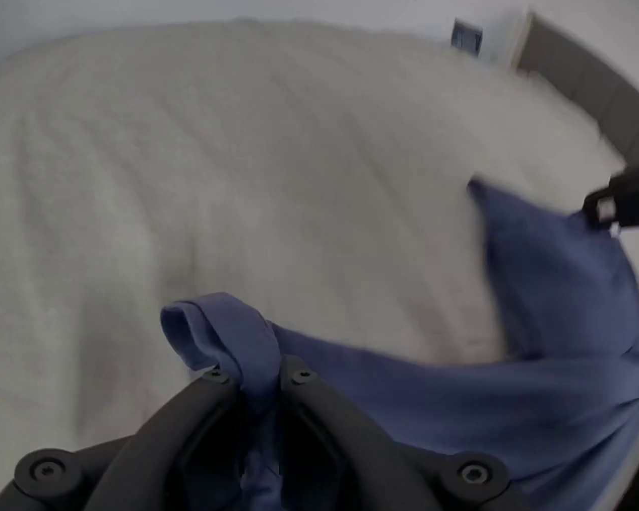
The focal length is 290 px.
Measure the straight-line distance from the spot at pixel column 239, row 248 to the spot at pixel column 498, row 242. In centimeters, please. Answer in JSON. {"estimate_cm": 19.9}
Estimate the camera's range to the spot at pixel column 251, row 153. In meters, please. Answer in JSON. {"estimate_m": 0.203}
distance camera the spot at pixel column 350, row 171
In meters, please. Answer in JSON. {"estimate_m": 0.217}
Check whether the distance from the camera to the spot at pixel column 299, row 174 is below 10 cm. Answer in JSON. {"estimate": false}
